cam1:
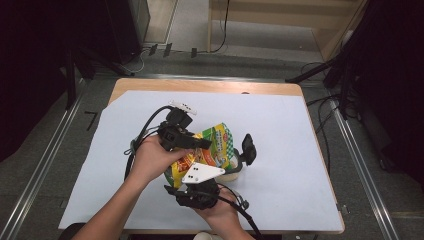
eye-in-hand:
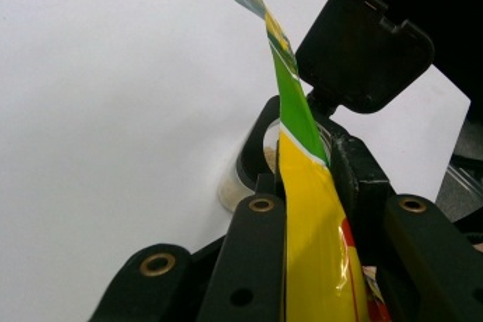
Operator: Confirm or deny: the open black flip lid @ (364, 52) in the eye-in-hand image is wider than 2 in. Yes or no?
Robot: yes
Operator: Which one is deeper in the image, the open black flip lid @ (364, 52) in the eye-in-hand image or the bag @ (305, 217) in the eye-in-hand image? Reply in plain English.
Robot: Of the bag @ (305, 217) in the eye-in-hand image and the open black flip lid @ (364, 52) in the eye-in-hand image, the one sitting further away is the open black flip lid.
